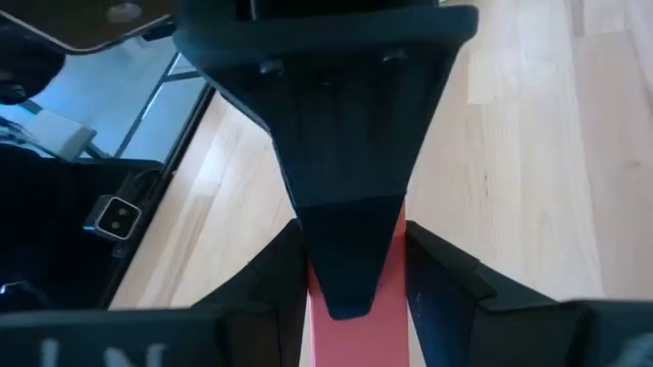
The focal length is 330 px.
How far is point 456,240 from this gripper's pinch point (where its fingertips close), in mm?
199

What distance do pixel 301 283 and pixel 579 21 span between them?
42.6 cm

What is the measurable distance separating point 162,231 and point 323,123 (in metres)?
0.417

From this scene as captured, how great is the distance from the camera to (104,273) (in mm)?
413

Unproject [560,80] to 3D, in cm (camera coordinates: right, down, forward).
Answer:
(22.8, -10.1, 31.7)

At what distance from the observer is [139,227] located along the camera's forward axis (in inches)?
16.66

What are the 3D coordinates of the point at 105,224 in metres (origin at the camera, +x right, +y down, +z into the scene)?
(-0.269, 0.051, 0.392)

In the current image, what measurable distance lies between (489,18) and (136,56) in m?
2.958

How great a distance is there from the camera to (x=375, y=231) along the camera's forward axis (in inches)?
3.03

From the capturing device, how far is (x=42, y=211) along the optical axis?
508 millimetres

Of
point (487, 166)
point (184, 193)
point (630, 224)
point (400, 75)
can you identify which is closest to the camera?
point (400, 75)

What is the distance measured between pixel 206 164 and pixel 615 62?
1.541 feet

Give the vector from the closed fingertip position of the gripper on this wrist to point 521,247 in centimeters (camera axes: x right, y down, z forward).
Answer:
(14.3, 3.2, 14.8)

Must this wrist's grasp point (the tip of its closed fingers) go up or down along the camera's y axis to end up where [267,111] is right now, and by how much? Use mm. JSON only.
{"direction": "up", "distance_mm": 32}

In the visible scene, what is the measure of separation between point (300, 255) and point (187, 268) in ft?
1.110

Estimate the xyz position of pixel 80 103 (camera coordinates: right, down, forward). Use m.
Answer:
(-1.955, -0.628, 2.553)

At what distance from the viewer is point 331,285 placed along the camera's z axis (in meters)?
0.082

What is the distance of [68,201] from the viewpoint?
513mm

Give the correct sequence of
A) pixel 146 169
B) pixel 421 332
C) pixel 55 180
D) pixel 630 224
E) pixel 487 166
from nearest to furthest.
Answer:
pixel 421 332
pixel 630 224
pixel 487 166
pixel 146 169
pixel 55 180

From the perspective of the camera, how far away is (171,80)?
228.4cm

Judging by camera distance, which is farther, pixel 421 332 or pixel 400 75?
pixel 421 332

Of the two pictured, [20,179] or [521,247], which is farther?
[20,179]

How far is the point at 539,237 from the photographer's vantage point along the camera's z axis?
256mm

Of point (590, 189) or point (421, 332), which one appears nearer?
point (421, 332)

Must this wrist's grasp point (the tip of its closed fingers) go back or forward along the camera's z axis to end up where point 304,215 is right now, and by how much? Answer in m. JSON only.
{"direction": "back", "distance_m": 0.036}

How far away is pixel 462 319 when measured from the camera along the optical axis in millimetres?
63

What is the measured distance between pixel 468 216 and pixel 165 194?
386mm
